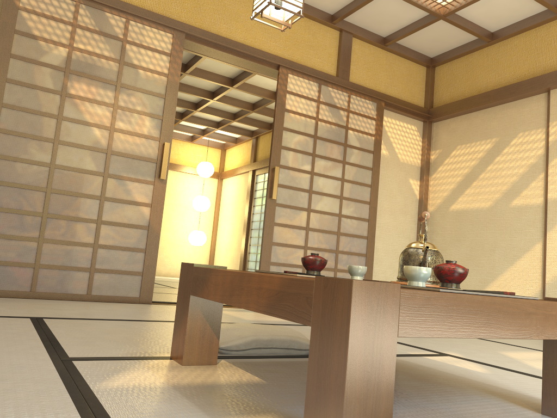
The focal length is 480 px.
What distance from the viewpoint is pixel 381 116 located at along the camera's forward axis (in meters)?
5.15

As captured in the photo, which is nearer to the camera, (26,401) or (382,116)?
(26,401)

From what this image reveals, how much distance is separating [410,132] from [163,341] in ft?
13.8

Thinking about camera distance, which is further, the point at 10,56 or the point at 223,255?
the point at 223,255

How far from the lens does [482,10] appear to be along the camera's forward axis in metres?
4.62

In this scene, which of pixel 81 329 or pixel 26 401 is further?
pixel 81 329

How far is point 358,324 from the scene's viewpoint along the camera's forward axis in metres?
0.95

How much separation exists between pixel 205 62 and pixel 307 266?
5.32 m

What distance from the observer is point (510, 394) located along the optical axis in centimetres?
169

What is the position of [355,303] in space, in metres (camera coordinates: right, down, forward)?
(0.15, 0.19, 0.95)

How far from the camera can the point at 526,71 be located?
4.67 metres

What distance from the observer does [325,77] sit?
15.9ft

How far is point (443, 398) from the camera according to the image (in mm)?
1541

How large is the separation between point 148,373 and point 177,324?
0.27 meters

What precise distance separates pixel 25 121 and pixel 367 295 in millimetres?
3242

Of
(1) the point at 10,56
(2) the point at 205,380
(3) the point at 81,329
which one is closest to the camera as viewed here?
(2) the point at 205,380

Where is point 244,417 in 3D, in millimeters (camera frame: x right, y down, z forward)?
(-81, 497, 1150)

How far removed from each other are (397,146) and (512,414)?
424 centimetres

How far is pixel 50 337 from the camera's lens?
1.96 metres

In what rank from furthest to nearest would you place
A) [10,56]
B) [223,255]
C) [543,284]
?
[223,255] > [543,284] > [10,56]

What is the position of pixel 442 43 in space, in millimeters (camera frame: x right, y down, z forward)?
(1807, -1825, 5314)

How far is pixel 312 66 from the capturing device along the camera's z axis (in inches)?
191

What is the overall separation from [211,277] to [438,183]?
442cm
